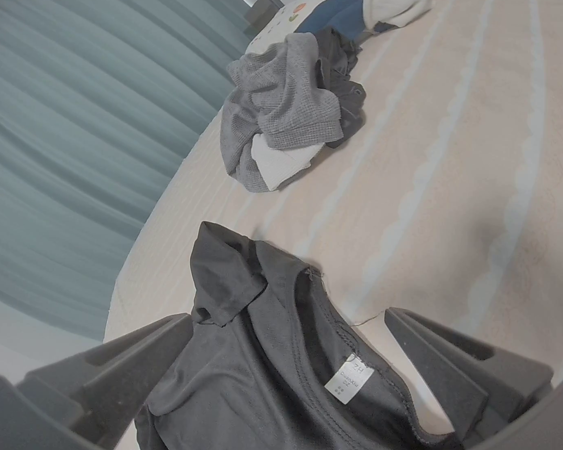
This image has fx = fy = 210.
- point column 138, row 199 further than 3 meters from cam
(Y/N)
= N
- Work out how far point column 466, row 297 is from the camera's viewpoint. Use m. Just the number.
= 0.099
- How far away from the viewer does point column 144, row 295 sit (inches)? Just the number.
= 21.0
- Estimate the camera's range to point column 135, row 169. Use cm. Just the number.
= 120.1
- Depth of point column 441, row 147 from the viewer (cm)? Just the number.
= 14.4
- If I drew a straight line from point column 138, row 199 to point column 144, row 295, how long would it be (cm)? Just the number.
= 105.3
